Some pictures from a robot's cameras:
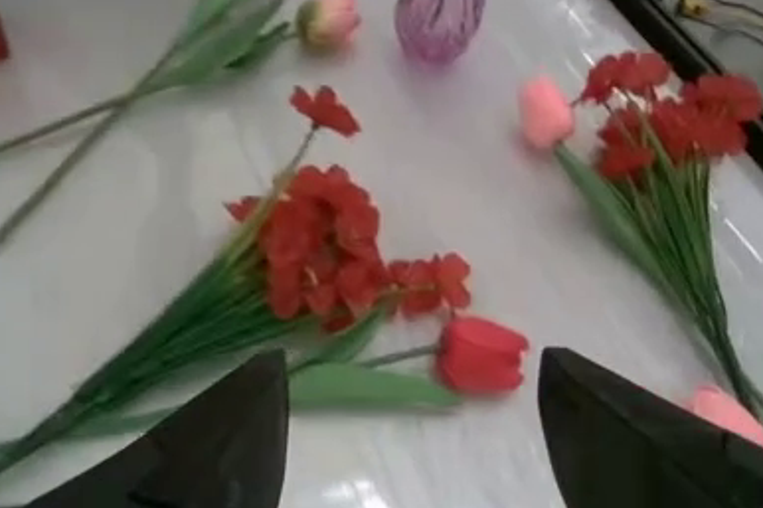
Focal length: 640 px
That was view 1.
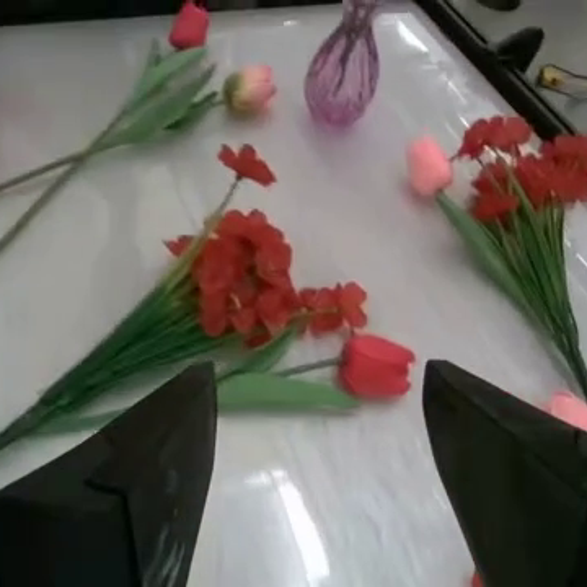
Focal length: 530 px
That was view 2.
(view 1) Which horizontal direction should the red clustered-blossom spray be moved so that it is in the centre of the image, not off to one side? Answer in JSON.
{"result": "left"}
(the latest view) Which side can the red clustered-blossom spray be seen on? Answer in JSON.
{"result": "right"}
